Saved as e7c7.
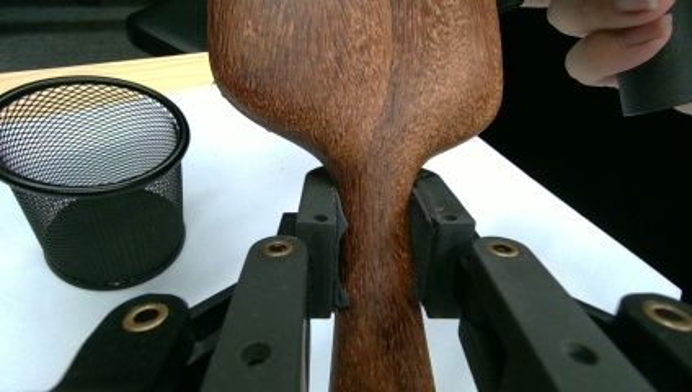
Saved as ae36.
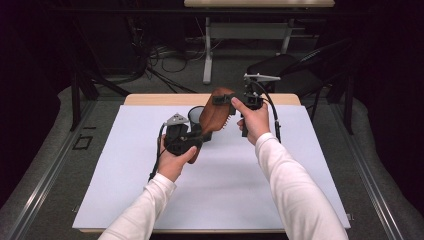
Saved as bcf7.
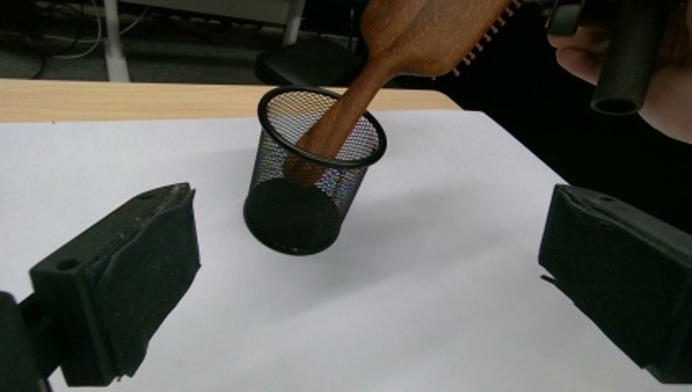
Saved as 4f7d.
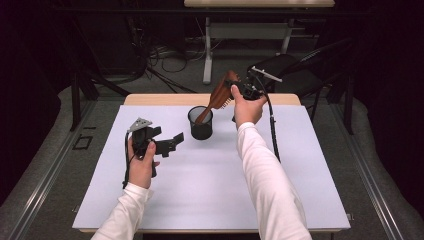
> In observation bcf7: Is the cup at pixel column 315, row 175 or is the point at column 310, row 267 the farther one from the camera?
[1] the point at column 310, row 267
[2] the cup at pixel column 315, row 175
[1]
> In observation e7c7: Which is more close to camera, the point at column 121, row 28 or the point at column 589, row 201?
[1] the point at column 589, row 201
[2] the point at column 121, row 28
[1]
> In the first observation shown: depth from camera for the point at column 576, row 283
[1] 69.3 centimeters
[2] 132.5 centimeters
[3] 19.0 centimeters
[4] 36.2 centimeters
[4]
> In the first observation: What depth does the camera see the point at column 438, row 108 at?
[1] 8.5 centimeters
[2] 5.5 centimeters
[1]
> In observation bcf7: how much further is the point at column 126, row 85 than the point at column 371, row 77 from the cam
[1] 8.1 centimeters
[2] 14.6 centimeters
[2]
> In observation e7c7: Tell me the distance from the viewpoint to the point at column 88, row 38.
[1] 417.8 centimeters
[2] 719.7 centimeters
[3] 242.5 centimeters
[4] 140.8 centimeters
[4]
